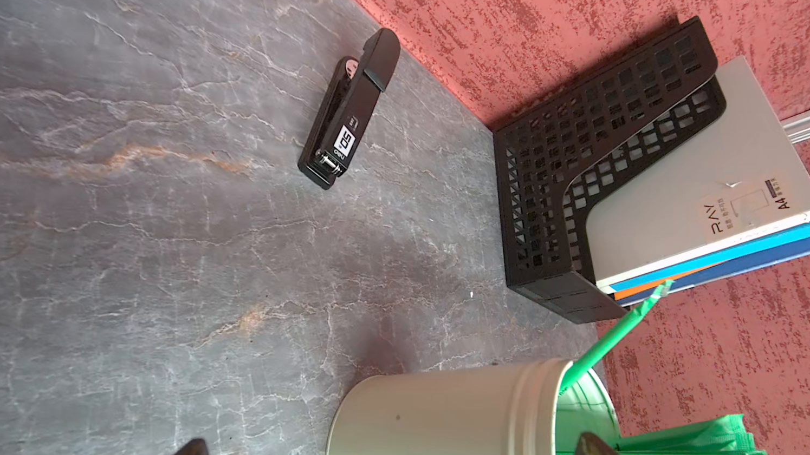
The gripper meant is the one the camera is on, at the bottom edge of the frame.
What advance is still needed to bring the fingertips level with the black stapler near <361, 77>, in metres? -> 0.272
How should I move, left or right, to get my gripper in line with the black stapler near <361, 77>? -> left
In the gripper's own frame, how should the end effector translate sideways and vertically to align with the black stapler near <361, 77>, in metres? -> left 0.025 / up 0.069
